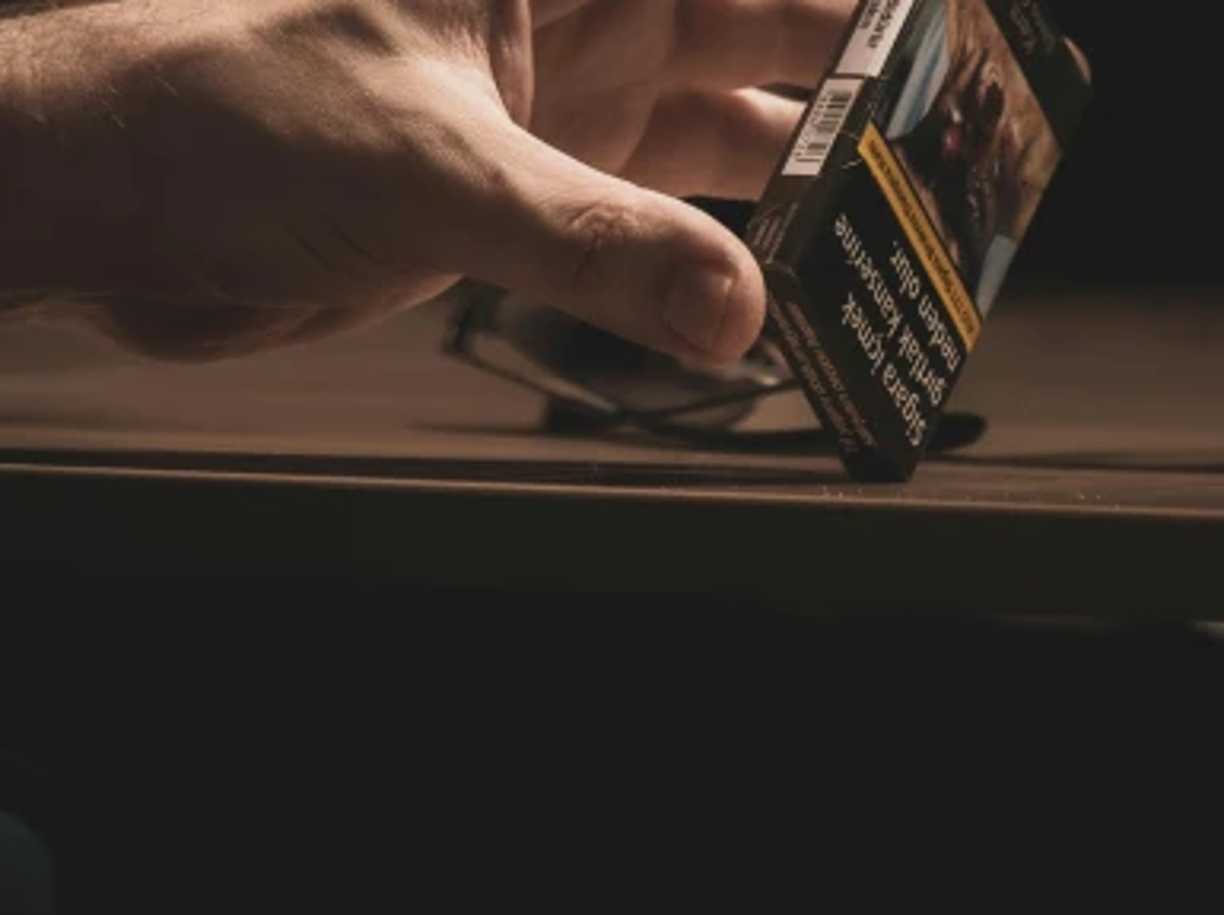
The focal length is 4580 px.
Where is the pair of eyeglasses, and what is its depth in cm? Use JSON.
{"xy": [640, 379], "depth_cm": 78.0}
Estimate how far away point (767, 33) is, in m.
0.77
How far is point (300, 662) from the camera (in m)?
0.83
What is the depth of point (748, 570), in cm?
58.4
